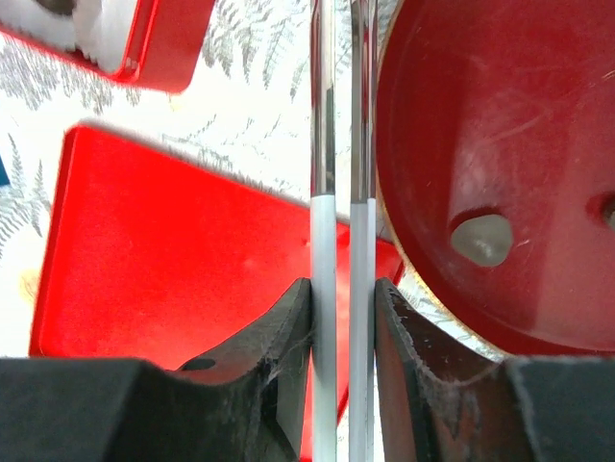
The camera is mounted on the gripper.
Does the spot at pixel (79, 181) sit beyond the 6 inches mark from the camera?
yes
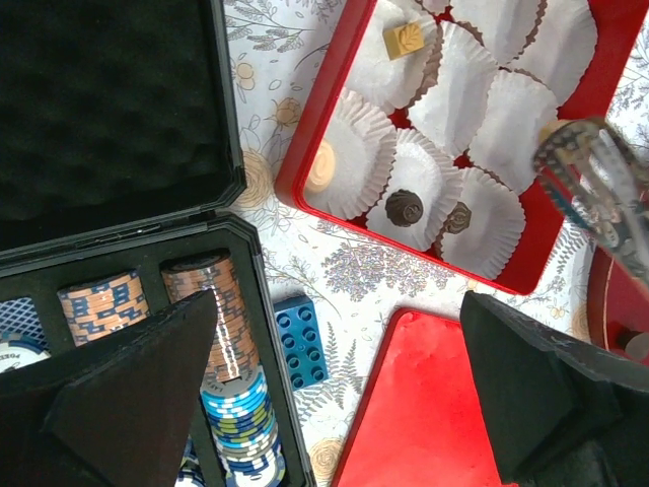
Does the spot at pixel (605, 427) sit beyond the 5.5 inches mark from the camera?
no
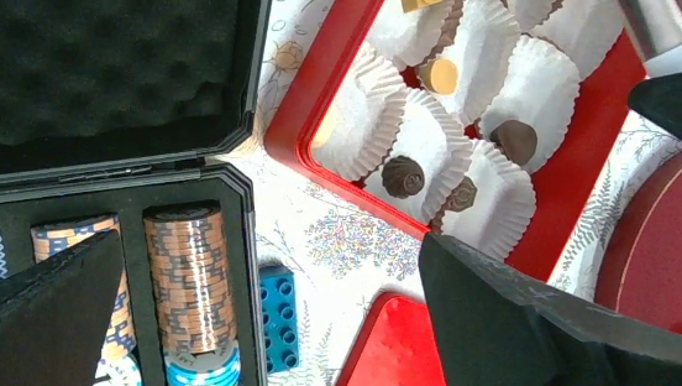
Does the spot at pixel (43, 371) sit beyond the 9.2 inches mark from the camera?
no
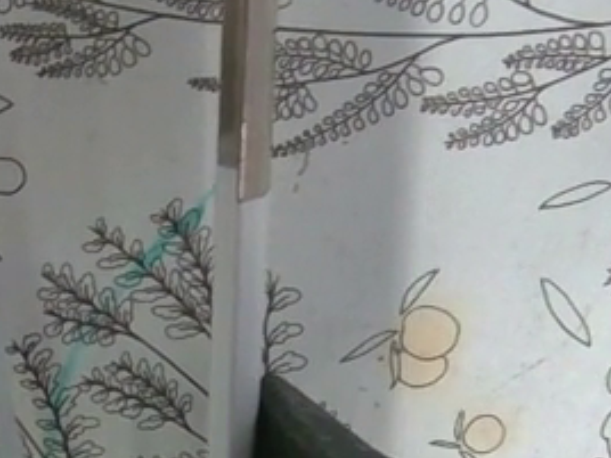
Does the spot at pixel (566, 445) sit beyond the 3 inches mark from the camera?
yes
